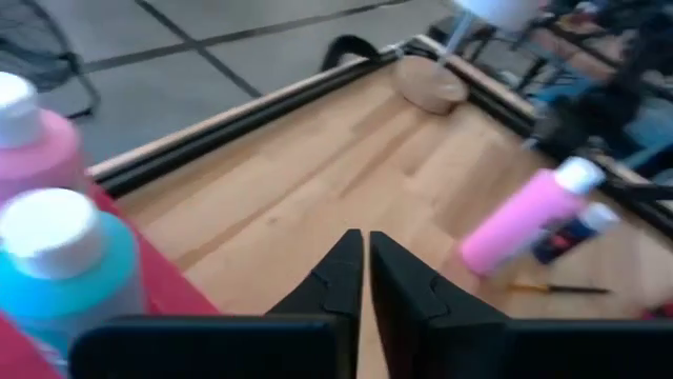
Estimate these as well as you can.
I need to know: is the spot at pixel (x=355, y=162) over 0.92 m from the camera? No
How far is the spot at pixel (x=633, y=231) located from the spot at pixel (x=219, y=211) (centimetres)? 68.2 cm
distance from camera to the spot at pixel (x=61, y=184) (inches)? 6.8 in
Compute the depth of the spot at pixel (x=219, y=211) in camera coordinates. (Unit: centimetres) 33.4 cm
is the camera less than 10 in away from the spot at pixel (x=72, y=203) Yes
